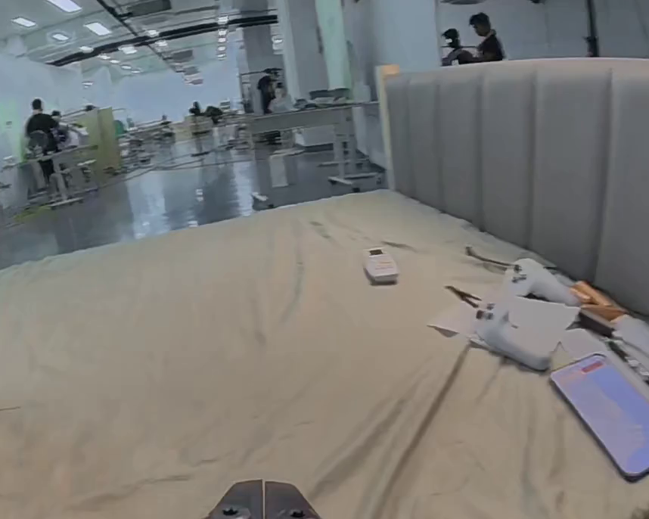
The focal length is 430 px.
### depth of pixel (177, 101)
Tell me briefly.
From the lens, pixel (177, 101) is about 695.6 centimeters away.

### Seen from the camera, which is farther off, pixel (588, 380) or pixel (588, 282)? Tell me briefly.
In this photo, of pixel (588, 380) and pixel (588, 282), the more distant one is pixel (588, 282).

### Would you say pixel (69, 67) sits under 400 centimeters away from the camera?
No.

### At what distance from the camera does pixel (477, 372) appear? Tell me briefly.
The range from the camera to pixel (477, 372) is 46.8 centimeters.

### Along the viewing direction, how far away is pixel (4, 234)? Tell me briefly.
From the lens, pixel (4, 234) is about 420.2 centimeters away.

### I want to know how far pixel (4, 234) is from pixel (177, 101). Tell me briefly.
The vector from pixel (4, 234) to pixel (177, 101) has a length of 391.1 centimeters.

